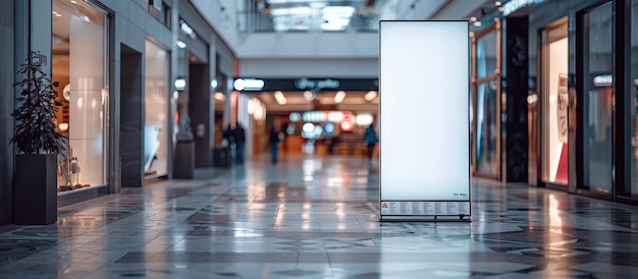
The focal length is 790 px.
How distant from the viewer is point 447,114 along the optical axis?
1023 centimetres

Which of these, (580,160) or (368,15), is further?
(368,15)

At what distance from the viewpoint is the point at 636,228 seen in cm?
988

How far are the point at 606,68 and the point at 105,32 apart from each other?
30.2 ft

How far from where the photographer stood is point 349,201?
13930 millimetres

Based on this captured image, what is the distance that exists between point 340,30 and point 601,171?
62.3 ft

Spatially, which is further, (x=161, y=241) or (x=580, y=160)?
(x=580, y=160)

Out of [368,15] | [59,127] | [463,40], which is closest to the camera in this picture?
[463,40]

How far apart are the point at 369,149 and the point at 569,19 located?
70.6ft

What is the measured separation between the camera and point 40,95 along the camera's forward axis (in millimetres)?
9781

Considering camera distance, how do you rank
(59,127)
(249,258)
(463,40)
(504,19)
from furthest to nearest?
(504,19)
(59,127)
(463,40)
(249,258)

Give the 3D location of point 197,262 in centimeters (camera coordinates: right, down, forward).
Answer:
(-109, 110, 707)

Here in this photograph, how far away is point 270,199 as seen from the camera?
46.9ft

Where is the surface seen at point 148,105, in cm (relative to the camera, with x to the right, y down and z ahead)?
(-398, -80, 1841)

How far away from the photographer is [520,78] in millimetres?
19984

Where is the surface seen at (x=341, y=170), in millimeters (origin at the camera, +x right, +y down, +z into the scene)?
(771, 1046, 26531)

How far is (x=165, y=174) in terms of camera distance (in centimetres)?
2006

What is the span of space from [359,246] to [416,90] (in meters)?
2.88

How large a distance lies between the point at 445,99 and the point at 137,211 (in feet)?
16.2

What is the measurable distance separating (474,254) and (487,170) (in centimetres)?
1457

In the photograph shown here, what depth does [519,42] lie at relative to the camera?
19.9 meters

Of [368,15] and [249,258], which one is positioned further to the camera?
[368,15]

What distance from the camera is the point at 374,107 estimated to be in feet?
173
